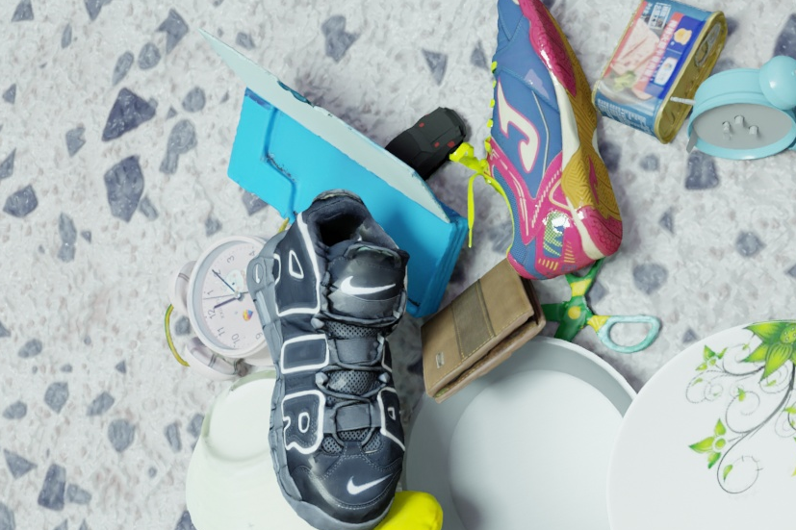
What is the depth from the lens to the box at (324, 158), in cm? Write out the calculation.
Opposite edges: (202, 33), (466, 231)
Real size across the view ≈ 26.5 cm
Apparent size = √((466 - 202)² + (231 - 33)²) = 330 px
Focal length ≈ 880 px
Distance = focal length × real size / apparent size = 880 × 26.5 / 330 = 70.7 cm
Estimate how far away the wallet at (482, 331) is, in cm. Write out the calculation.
Opposite edges: (423, 379), (534, 291)
Real size across the view ≈ 10.6 cm
Apparent size = √((534 - 423)² + (379 - 291)²) = 142 px
Distance = focal length × real size / apparent size = 880 × 10.6 / 142 = 65.7 cm
